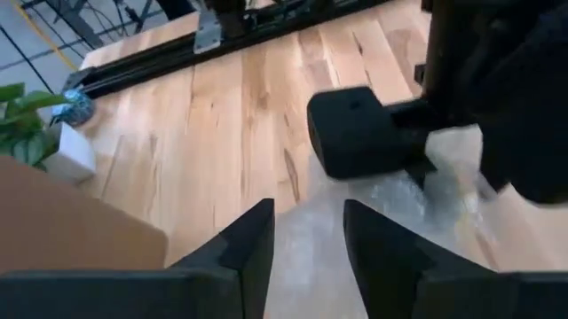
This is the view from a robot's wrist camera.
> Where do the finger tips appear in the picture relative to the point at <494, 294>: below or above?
above
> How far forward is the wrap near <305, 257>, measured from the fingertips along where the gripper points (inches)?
approx. 5.2 inches
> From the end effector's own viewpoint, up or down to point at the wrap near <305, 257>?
down
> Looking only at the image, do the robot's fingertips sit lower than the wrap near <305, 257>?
no
